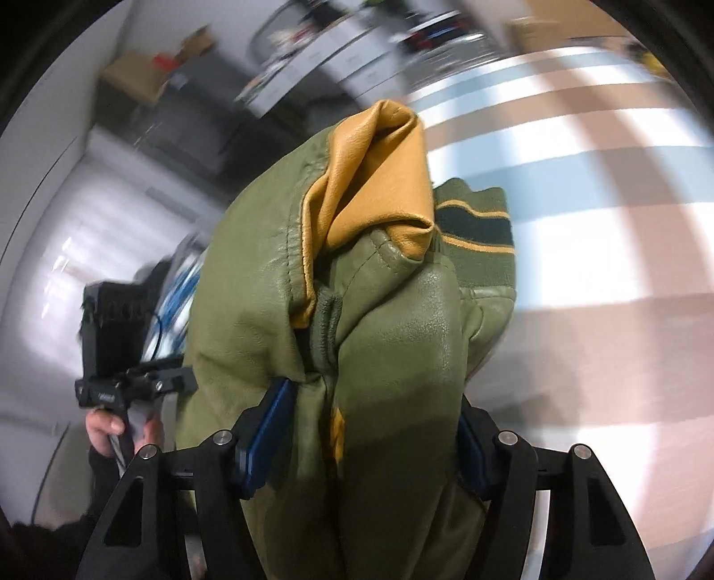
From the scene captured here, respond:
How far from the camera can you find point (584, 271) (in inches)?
4.92

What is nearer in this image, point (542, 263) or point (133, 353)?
point (542, 263)

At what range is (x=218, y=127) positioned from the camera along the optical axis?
1435 millimetres

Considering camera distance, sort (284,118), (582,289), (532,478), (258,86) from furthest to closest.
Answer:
(284,118), (258,86), (582,289), (532,478)

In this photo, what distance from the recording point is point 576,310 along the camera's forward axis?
122mm

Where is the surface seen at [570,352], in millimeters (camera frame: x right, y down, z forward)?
(111, 25, 117)

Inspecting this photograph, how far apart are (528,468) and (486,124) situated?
0.953 feet

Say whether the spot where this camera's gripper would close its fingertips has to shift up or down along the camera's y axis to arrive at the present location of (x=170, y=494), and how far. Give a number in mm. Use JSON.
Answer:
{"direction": "down", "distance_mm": 20}

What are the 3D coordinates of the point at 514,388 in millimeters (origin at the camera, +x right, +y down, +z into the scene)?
(80, 44, 129)

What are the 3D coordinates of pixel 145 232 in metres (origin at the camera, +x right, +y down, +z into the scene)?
(-2.366, -0.799, 2.170)

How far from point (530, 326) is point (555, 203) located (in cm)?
9.5

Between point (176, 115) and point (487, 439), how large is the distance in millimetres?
2358

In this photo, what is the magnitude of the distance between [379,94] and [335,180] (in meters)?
1.60

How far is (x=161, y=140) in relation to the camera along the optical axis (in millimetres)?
1492

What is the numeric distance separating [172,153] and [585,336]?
8.890 feet

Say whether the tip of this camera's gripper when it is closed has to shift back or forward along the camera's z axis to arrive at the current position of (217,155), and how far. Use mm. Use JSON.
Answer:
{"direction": "forward", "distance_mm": 1586}

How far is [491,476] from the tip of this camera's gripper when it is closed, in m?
0.08

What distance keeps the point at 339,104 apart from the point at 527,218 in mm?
1815

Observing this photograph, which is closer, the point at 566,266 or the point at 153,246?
the point at 566,266

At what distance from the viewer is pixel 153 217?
2217 mm

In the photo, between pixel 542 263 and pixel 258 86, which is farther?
pixel 258 86

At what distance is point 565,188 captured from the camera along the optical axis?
14.9 centimetres

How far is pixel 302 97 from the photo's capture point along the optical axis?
1465 mm

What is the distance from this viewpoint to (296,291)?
105 mm

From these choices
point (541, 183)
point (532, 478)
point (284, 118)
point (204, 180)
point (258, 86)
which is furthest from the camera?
point (204, 180)

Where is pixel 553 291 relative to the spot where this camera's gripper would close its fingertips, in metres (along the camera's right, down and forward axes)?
(0.109, -0.045, 0.006)

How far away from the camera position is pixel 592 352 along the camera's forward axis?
10.9 cm
